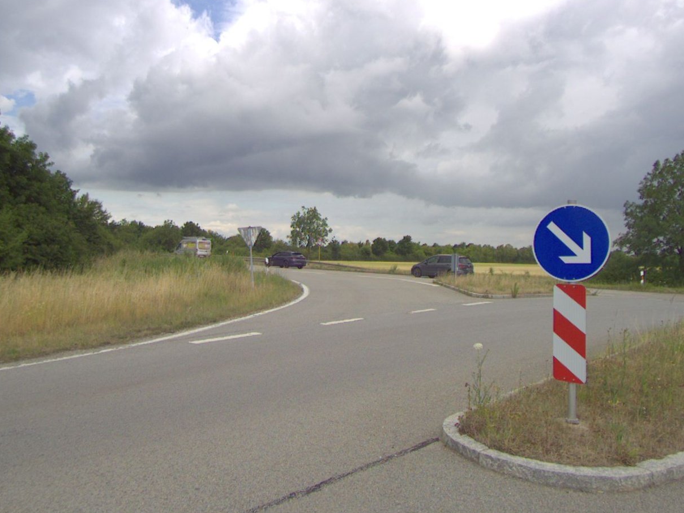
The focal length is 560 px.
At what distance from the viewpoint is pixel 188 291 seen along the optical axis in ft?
54.5

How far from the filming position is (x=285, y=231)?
63.4 m

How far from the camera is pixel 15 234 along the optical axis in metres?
21.2

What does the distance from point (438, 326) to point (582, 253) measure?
21.0ft

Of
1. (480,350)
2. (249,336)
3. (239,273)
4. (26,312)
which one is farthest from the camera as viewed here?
(239,273)

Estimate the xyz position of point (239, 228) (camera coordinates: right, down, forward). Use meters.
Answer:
(-3.56, -0.92, 18.85)

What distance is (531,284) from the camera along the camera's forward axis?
5.04m

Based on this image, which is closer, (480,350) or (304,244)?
(480,350)

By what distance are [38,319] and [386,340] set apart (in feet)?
22.5

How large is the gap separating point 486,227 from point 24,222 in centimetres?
2389

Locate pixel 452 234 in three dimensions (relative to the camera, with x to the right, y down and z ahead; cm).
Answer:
(91, -18, 490)

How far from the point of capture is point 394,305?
14.6 meters

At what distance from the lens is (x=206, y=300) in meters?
16.0

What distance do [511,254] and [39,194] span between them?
27.4 metres

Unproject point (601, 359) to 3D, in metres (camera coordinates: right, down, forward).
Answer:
(3.00, 1.16, 7.03)

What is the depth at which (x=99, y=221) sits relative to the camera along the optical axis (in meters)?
37.8

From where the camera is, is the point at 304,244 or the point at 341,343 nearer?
the point at 341,343

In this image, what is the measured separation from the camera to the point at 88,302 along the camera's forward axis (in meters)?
11.9

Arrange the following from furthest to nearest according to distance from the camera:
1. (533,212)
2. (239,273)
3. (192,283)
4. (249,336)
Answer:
(239,273) → (192,283) → (249,336) → (533,212)

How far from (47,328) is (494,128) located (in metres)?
9.14

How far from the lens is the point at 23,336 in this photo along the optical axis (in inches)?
363

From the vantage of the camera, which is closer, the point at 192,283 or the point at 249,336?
the point at 249,336

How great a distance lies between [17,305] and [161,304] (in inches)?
137
